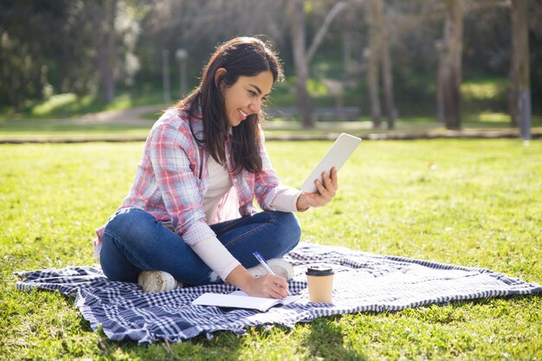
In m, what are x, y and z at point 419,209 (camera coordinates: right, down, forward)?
(1.48, 0.28, 6.53)

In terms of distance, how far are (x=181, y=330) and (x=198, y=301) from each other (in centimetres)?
43

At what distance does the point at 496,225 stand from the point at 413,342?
3.02 m

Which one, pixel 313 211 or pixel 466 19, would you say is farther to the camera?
pixel 466 19

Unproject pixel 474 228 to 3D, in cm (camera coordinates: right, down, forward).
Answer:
(173, 40, 555)

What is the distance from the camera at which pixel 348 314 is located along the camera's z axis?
10.7 ft

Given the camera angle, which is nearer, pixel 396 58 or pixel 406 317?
pixel 406 317

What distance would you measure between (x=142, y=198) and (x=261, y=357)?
1342 mm

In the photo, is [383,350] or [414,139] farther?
[414,139]

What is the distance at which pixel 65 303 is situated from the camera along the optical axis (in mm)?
3475

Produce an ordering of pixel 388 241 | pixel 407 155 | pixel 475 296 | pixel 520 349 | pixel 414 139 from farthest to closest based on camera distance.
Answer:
1. pixel 414 139
2. pixel 407 155
3. pixel 388 241
4. pixel 475 296
5. pixel 520 349

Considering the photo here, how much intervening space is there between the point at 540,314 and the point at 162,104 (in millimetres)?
32790

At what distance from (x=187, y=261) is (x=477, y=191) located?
16.2 feet

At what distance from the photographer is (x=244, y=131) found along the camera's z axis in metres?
3.82

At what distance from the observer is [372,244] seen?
5.10 metres

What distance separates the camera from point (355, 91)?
3581 cm

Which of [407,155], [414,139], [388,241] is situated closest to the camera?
[388,241]

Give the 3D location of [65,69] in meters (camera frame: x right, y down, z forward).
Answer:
(-10.58, -5.70, 33.72)

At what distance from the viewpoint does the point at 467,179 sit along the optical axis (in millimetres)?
8648

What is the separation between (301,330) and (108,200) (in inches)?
175

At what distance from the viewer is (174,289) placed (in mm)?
3621

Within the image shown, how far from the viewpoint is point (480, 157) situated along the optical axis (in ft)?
36.7

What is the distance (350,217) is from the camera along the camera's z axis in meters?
6.20
